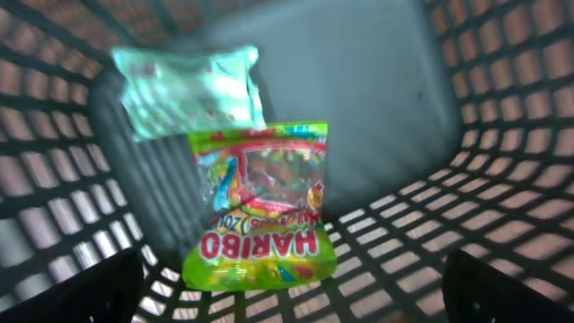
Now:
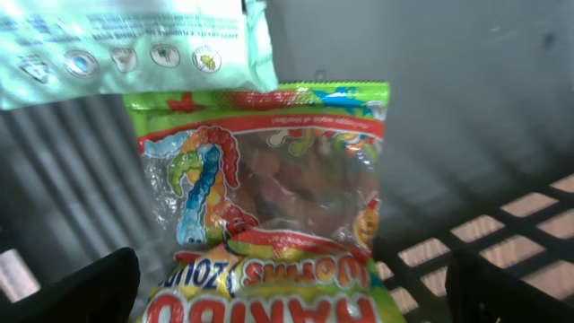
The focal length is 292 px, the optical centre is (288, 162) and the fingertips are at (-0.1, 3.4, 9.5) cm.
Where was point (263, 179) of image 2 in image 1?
[259, 174]
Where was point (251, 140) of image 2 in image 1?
[252, 154]
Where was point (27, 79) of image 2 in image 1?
[148, 128]
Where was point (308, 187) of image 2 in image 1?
[282, 177]
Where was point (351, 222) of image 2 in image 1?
[305, 196]
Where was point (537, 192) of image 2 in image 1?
[421, 180]
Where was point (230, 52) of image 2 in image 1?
[241, 113]
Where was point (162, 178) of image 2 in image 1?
[207, 175]
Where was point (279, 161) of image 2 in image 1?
[267, 164]
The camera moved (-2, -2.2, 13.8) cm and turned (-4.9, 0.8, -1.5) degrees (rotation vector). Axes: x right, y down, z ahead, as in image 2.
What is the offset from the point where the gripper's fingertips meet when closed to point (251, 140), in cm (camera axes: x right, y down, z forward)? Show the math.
In image 1: (252, 154)
Lens distortion: small, but the point shifts too little to triangulate reliably
Depth ≈ 15.3 cm
Right of the camera = (x - centre x) * depth / focal length = (251 - 288) * 15.3 / 292 = -1.9 cm
Down from the camera = (y - centre y) * depth / focal length = (140 - 162) * 15.3 / 292 = -1.2 cm
From the fingertips = (right, down, depth) - fingertips = (-1.9, -1.2, 15.3) - (-0.1, 3.4, 9.5) = (-1.8, -4.6, 5.8) cm
Between the fingers? no
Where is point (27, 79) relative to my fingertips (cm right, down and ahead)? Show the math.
In image 1: (148, 128)
Lens distortion: small
With the camera's turn undone = (148, 128) rotated by (4.9, -0.8, 1.5) degrees = (142, 98)
Parallax in x = 142 - 27 = 115 px
Pixels from centre = 142 - 288 = -146 px
Depth = (focal length * move right - pixels from centre * move ahead) / parallax = (292 * (-2) - (-146) * 13.8) / 115 = (-584 - (-2014.8)) / 115 = 1430.8 / 115 = 12.4 cm
Right of the camera = (x - centre x) * depth / focal length = (27 - 288) * 12.4 / 292 = -11.1 cm
Down from the camera = (y - centre y) * depth / focal length = (79 - 162) * 12.4 / 292 = -3.5 cm
From the fingertips = (right, down, depth) - fingertips = (-11.1, -3.5, 12.4) - (-0.1, 3.4, 9.5) = (-11.0, -6.9, 2.9) cm
Between the fingers? no
